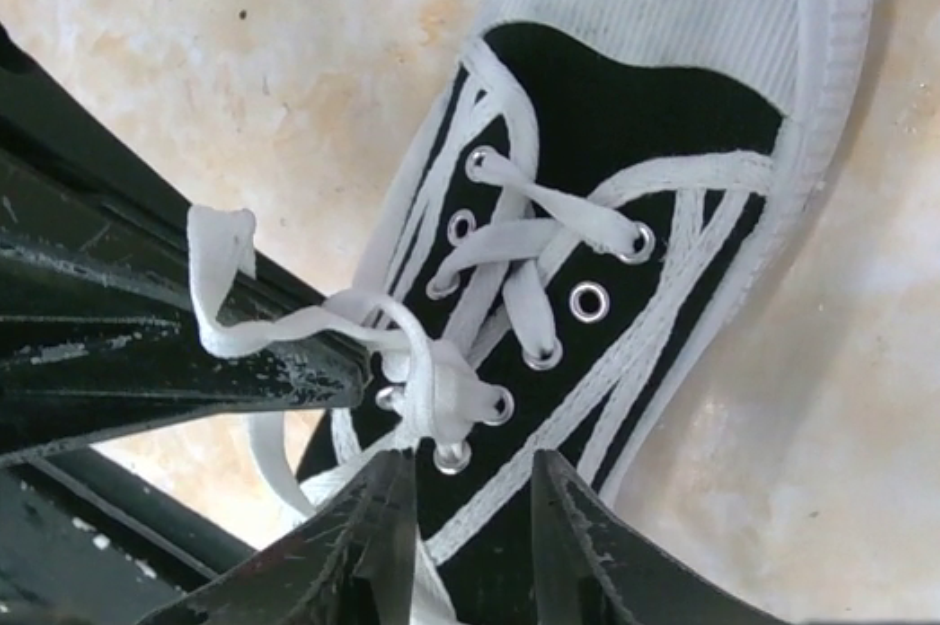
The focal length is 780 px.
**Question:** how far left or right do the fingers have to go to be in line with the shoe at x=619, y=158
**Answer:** 3.1cm to the right

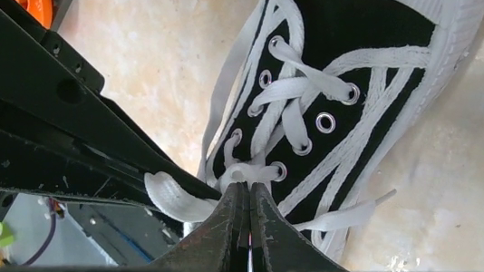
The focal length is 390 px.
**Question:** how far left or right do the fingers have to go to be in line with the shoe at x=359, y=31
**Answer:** 4.2cm to the right

